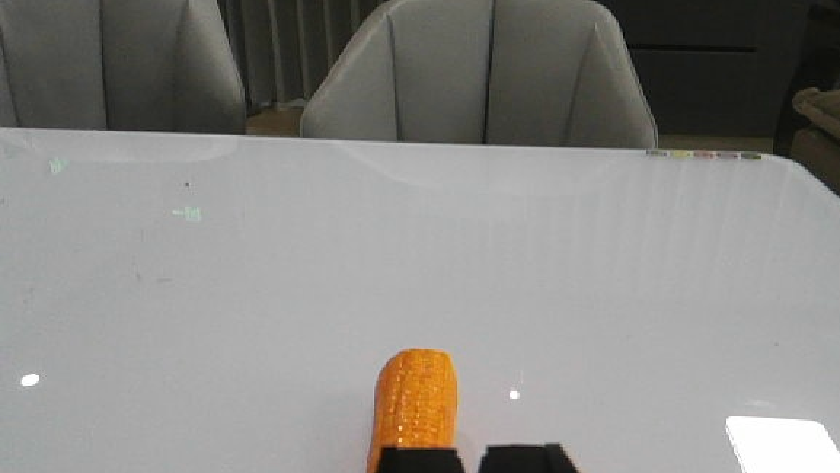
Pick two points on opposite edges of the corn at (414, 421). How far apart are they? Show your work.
Physical span ≈ 4.0 cm
Opposite edges: (375, 417), (456, 426)
Apparent span = √((456 - 375)² + (426 - 417)²) = 81 px
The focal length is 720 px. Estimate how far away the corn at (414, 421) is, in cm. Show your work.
Distance = focal length · physical span / apparent span = 720 · 4.0 / 81 = 35.6 cm
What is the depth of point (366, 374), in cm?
44.2
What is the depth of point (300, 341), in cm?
47.5
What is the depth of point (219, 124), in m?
1.073
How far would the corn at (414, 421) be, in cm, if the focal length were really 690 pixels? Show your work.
Distance = focal length · physical span / apparent span = 690 · 4.0 / 81 = 34.1 cm
